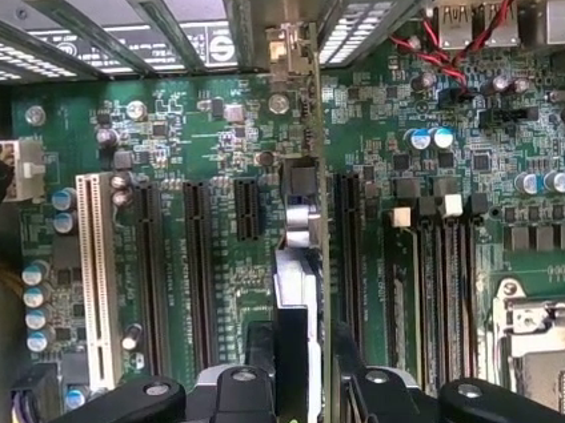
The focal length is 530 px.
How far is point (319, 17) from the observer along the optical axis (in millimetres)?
133

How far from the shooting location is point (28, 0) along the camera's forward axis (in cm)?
10.3

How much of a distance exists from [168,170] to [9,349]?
0.098 m

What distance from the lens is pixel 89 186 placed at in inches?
7.88

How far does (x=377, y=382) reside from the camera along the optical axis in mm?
116

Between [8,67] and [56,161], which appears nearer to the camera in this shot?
[8,67]

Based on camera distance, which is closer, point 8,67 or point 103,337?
point 8,67

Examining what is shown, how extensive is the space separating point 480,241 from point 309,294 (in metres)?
0.111

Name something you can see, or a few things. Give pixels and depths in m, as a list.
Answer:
- gpu (295, 291): 0.142 m

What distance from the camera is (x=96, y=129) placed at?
20.8 cm

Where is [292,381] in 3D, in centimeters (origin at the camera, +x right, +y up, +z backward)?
(0.2, -4.3, -13.7)

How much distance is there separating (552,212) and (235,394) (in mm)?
172

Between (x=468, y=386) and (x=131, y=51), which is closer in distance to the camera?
(x=468, y=386)

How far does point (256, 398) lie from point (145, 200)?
122mm

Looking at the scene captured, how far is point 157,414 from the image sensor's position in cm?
9.9

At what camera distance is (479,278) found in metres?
0.224

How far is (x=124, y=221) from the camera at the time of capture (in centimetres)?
21.2

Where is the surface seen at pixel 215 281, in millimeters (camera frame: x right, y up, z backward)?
(-28, -29, -218)
